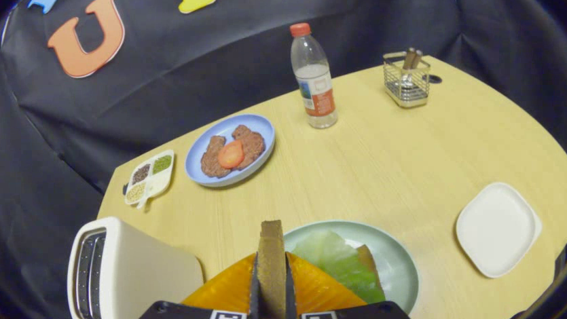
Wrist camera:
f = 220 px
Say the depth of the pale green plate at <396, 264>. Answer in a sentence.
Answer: The pale green plate at <396, 264> has a depth from the camera of 19.9 cm.
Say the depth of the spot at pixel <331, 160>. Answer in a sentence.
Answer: The spot at pixel <331, 160> has a depth from the camera of 37.4 cm.
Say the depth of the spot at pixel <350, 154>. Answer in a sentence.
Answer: The spot at pixel <350, 154> has a depth from the camera of 37.1 cm.
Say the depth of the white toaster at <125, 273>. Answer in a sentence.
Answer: The white toaster at <125, 273> has a depth from the camera of 12.6 cm.
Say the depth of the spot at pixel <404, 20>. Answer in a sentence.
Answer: The spot at pixel <404, 20> has a depth from the camera of 54.5 cm.
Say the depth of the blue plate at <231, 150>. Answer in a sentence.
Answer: The blue plate at <231, 150> has a depth from the camera of 43.0 cm.
